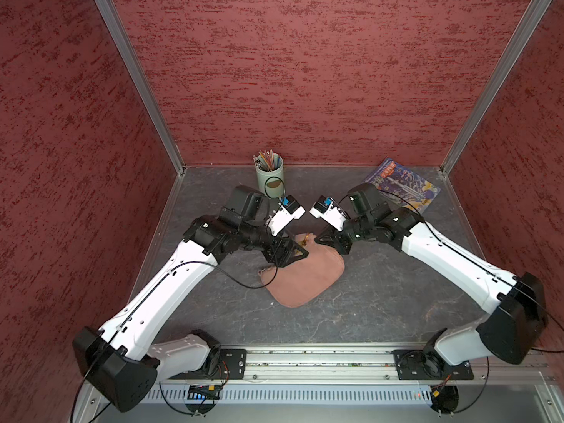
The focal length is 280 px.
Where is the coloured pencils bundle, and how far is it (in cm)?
(265, 158), 106.5 cm
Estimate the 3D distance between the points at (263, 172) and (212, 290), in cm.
43.3
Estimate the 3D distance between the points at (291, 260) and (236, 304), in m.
0.343
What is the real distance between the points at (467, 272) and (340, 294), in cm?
47.7
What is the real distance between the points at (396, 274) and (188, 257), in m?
0.705
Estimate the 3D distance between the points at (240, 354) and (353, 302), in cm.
36.1
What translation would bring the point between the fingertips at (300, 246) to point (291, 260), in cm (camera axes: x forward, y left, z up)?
-6.2, 1.9, -2.1
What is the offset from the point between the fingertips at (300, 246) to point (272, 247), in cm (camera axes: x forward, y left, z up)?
-8.4, 6.1, 1.3
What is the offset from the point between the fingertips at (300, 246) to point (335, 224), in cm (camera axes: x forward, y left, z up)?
-1.5, -8.7, 5.7
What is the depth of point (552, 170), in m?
0.749
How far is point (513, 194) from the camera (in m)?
0.887
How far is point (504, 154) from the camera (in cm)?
92.4
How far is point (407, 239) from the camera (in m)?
0.539
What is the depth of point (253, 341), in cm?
78.9
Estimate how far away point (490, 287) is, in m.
0.440
